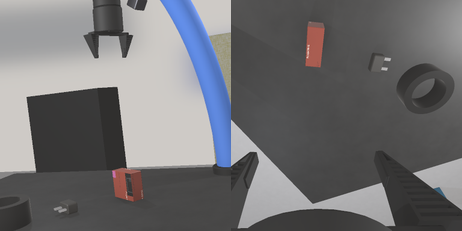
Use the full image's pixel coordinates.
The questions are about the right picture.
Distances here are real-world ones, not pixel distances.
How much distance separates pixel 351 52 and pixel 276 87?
0.196 m

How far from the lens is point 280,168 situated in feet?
1.960

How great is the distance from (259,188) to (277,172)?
0.373m

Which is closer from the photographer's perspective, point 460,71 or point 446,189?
point 460,71

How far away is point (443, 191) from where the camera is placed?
8.127ft

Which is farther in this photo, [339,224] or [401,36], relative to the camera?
[401,36]

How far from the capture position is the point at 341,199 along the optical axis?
2.346 meters

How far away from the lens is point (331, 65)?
42.7 cm

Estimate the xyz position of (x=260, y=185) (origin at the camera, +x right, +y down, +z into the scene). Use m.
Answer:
(-1.002, 0.811, 1.998)

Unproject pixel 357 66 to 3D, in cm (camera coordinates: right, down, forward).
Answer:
(2.4, -11.6, 43.8)

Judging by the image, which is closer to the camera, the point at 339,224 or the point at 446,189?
the point at 339,224

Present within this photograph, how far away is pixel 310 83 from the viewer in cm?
44.4

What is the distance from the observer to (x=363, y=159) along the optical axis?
62.4 cm

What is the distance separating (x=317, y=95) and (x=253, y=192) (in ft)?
6.991

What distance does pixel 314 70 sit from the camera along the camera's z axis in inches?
16.79

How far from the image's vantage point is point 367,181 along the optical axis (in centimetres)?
69.4

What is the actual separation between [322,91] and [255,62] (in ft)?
0.562

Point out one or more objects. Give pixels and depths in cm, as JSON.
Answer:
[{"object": "box", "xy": [314, 44], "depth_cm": 33.2}, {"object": "charger", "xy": [377, 62], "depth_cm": 41.7}]
